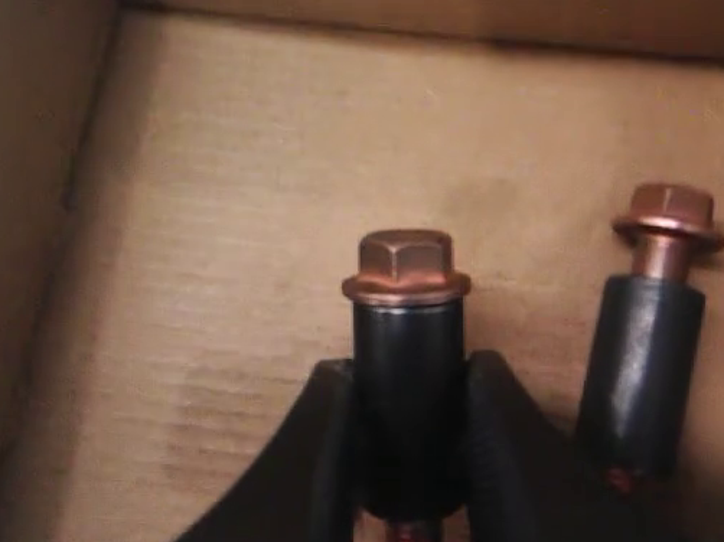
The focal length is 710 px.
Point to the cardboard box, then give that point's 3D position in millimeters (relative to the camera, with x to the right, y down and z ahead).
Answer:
(55, 190), at (-64, -17, 154)

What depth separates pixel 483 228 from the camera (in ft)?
0.513

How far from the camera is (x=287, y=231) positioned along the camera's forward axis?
158 mm

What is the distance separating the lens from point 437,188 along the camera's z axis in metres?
0.155

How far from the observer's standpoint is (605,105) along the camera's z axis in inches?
6.08

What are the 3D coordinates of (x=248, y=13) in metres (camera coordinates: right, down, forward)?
(-0.026, -0.059, 0.161)

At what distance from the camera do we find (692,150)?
151 millimetres

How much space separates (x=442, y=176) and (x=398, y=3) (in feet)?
0.125

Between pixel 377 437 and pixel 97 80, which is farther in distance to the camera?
pixel 97 80

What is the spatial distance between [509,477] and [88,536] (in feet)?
0.320

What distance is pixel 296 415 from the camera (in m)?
0.108

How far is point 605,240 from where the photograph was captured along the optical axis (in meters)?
0.150

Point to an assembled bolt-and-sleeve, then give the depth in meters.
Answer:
(404,293), 0.105 meters

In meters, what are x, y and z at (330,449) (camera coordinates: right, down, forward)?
(-0.004, 0.024, 0.100)

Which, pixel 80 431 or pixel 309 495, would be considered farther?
pixel 80 431

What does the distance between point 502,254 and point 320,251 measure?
0.131 feet

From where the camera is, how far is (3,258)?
0.466 ft
